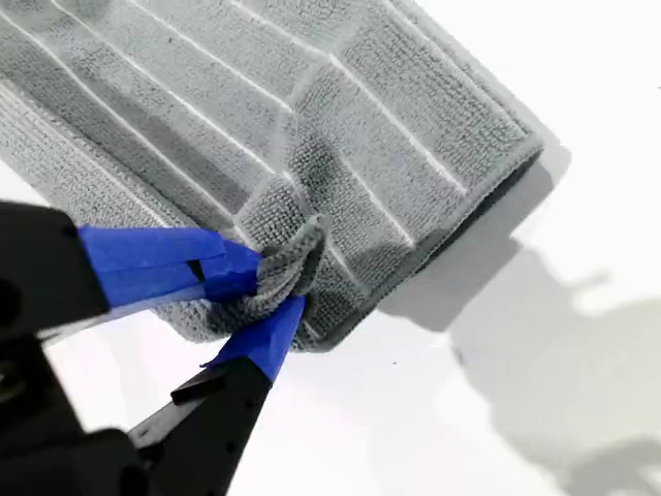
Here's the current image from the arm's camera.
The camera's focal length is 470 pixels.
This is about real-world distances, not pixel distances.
distance from the spot at pixel (589,405) to the spot at pixel (538,24):
13.1 cm
camera range to the spot at pixel (390,371):
20.2 cm
depth reading for the spot at pixel (589,405):
16.8 cm
camera-to-spot at pixel (304,180) distance:
16.7 cm
